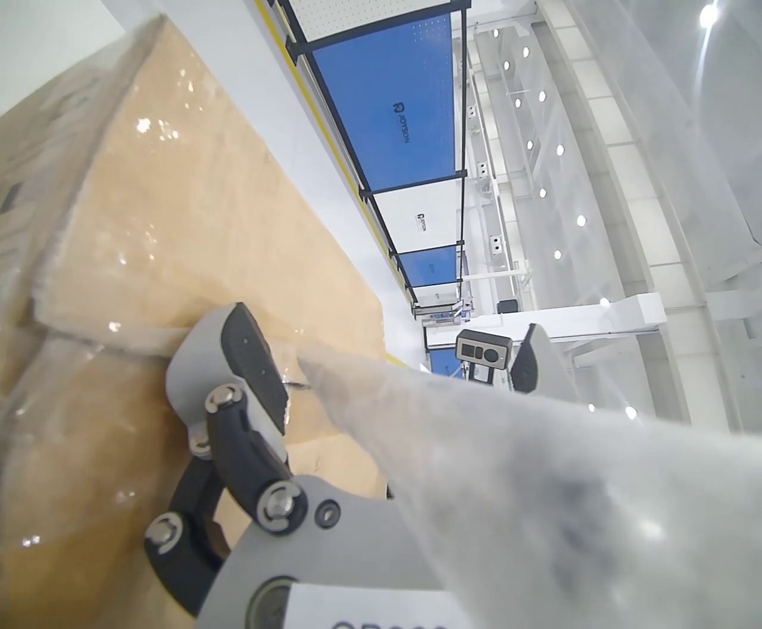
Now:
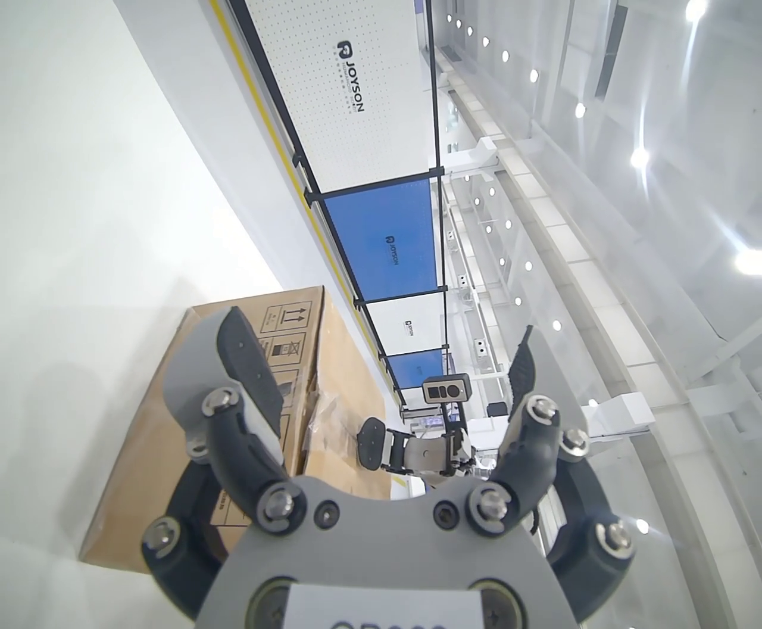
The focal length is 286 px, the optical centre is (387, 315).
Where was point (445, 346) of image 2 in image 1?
[460, 243]
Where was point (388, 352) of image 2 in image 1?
[399, 250]
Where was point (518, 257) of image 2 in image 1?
[549, 138]
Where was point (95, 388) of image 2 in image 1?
out of view
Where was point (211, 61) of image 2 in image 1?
out of view
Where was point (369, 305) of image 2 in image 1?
[376, 195]
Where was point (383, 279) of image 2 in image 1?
[392, 164]
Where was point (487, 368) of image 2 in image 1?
[501, 266]
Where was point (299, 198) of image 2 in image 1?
[281, 54]
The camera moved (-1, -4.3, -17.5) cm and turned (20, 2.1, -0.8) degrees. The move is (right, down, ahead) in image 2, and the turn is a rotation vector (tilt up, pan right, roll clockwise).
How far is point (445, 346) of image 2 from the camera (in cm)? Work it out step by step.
Match in image 1: (460, 243)
Lens distortion: small
Without the rotation = (460, 243) rotated by (-20, -2.1, 0.8) degrees = (447, 346)
Disparity in x = 447 - 445 = 2 px, too small to triangulate
Depth by eye: about 433.7 cm
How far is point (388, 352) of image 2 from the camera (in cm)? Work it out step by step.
Match in image 1: (399, 250)
Lens distortion: small
Without the rotation = (399, 250) rotated by (-20, -2.1, 0.8) degrees = (388, 351)
Disparity in y = 351 - 352 = -1 px, too small to triangulate
Depth by eye: about 442.9 cm
